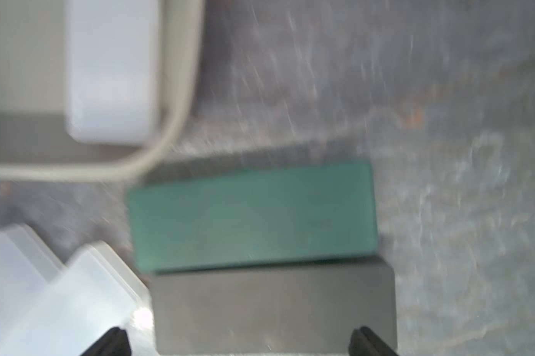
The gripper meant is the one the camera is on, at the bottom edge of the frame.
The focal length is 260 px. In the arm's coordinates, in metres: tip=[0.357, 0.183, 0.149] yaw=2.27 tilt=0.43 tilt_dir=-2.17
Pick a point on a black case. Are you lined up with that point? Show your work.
Black case: pixel (272, 307)
Going straight down, the gripper lands at: (252, 263)
Gap right in the image ≈ 0.016 m
Gap up in the image ≈ -0.033 m
Image right, in the arm's axes = (cos(yaw), sin(yaw)) = (cos(2.27), sin(2.27)) = (-0.644, 0.765)
Image up, in the arm's axes = (-sin(yaw), cos(yaw)) = (-0.765, -0.644)
Move = gap right × image right + gap up × image up = 0.016 × (-0.644, 0.765) + (-0.033) × (-0.765, -0.644) = (0.015, 0.033) m
Goal = tip + move = (0.357, 0.183) + (0.015, 0.033) = (0.372, 0.216) m
Distance to move = √(0.015² + 0.033²) = 0.036 m
Lined up (within 0.02 m)? 0.036 ≥ 0.02, so no
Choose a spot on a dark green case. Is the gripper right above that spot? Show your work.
Dark green case: pixel (254, 212)
Going straight down, the gripper lands at: (252, 263)
Gap right in the image ≈ 0.000 m
Gap up in the image ≈ 0.036 m
Image right, in the arm's axes = (cos(yaw), sin(yaw)) = (cos(2.27), sin(2.27)) = (-0.644, 0.765)
Image up, in the arm's axes = (-sin(yaw), cos(yaw)) = (-0.765, -0.644)
Move = gap right × image right + gap up × image up = 0.000 × (-0.644, 0.765) + 0.036 × (-0.765, -0.644) = (-0.028, -0.023) m
Goal = tip + move = (0.357, 0.183) + (-0.028, -0.023) = (0.329, 0.160) m
Distance to move = √((-0.028)² + (-0.023)²) = 0.036 m
Lined up (within 0.02 m)? 0.036 ≥ 0.02, so no
